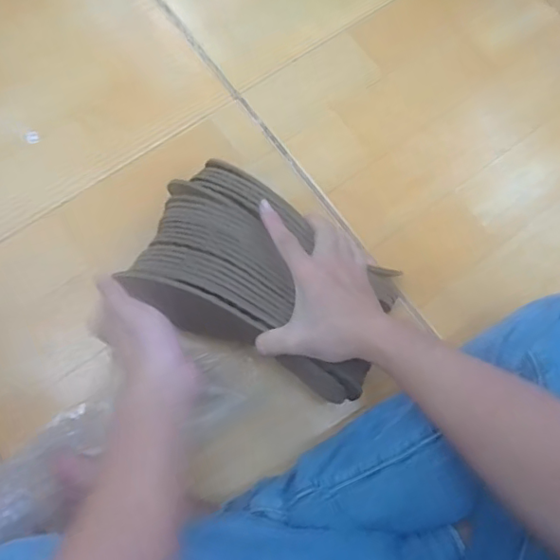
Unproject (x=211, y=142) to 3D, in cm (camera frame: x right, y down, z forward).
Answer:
(-7.6, -15.5, 62.0)

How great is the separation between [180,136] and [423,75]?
0.977 feet

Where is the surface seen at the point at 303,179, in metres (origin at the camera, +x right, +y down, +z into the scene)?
(0.027, -0.114, 0.619)

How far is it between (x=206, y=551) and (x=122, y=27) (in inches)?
22.33

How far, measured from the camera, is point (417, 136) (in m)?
0.64

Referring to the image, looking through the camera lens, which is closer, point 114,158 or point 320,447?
point 320,447

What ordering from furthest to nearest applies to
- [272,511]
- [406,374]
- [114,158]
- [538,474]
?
[114,158] → [272,511] → [406,374] → [538,474]

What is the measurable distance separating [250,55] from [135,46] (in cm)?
13.6

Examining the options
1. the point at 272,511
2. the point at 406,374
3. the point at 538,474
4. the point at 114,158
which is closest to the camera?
the point at 538,474

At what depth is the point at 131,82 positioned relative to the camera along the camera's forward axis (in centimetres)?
64.2

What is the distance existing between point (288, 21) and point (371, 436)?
0.49 metres

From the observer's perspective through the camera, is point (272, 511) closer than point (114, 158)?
Yes

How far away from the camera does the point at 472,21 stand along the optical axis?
27.01 inches

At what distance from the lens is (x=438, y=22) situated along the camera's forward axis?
685 millimetres

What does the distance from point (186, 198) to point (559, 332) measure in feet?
1.12

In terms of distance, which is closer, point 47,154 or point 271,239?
point 271,239

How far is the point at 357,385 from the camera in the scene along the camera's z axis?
1.614 ft

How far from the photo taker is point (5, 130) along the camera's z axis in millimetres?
629

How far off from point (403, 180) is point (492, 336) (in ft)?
0.76

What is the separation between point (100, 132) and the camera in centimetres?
63.1

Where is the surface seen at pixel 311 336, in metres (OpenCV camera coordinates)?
(0.026, 0.045, 0.468)

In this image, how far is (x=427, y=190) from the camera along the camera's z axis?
2.048 feet

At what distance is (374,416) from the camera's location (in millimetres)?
503
